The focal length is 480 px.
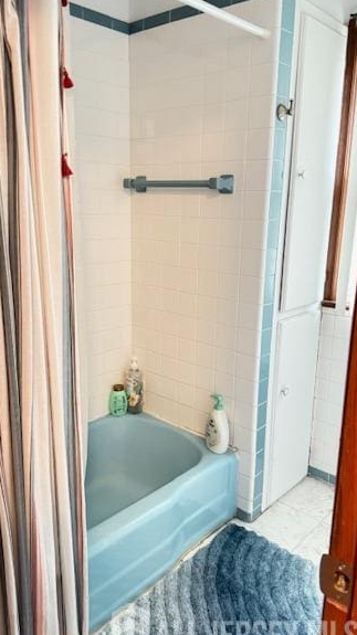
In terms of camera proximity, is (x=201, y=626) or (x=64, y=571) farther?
(x=201, y=626)

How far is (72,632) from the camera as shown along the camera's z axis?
1.38 meters

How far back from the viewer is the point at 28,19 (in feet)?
3.60

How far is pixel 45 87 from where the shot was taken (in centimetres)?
114

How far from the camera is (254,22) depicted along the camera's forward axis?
1.73 m

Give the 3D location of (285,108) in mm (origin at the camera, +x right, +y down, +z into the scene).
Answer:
(393, -764, 1779)

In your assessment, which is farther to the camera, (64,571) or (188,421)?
(188,421)

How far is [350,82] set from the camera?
6.91 feet

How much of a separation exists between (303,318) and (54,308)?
1294 millimetres

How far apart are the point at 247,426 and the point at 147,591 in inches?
28.5

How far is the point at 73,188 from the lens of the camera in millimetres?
1365

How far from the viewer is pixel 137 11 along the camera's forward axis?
210cm

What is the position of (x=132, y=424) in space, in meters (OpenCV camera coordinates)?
(-0.23, 0.52, 2.34)

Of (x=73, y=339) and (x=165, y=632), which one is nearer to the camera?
(x=73, y=339)

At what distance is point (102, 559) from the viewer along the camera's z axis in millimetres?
1547

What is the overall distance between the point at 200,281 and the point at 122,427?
831 mm

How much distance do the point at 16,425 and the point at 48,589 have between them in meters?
0.47

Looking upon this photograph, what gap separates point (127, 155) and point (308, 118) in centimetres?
83

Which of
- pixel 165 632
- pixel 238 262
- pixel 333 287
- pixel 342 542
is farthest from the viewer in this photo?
pixel 333 287

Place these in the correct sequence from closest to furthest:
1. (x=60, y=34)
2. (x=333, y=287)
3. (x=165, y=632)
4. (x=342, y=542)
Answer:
(x=342, y=542) < (x=60, y=34) < (x=165, y=632) < (x=333, y=287)

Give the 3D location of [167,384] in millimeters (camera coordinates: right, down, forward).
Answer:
(-53, 323, 2294)

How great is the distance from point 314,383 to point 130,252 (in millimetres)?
1109

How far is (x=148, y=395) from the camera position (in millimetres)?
2403
